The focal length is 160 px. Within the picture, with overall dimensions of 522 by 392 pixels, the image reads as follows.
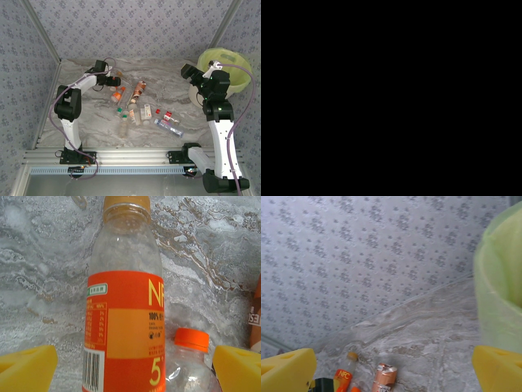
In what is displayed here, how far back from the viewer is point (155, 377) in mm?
94

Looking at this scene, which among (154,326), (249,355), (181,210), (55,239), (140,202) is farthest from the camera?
(181,210)

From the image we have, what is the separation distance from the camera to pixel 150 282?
0.333 ft

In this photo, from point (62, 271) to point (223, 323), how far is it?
0.182 meters

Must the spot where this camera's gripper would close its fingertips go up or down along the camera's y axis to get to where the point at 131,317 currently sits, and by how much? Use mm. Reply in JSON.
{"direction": "up", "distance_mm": 22}

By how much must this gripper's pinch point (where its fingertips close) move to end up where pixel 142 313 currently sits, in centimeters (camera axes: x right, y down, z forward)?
(0.5, -2.4, 0.3)

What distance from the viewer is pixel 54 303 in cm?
13.8

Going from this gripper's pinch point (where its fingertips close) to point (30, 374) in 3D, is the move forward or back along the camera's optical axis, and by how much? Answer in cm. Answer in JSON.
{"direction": "back", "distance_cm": 2.2}

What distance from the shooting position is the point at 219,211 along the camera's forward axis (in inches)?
7.72

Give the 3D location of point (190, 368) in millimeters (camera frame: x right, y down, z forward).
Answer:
(50, 64, 137)

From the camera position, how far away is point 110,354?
0.091 meters

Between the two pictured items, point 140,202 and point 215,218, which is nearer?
point 140,202

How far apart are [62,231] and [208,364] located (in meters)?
0.203

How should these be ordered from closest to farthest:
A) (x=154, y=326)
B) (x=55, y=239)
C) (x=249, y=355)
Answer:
(x=249, y=355) → (x=154, y=326) → (x=55, y=239)

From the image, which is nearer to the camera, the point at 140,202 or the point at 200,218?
the point at 140,202

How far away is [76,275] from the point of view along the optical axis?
0.145m

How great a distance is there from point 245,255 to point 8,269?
0.260 metres

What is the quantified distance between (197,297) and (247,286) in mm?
78

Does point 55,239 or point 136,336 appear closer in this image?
point 136,336

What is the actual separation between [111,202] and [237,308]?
0.184 metres

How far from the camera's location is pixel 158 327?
0.102m

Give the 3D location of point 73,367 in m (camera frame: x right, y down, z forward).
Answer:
(-0.052, 0.064, 0.139)

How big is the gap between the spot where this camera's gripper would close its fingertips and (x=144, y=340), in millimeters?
10

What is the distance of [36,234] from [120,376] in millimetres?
134

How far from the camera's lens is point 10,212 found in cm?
13.3

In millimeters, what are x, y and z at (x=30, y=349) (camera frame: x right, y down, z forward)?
(-54, 29, 84)

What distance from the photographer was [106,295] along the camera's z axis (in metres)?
0.097
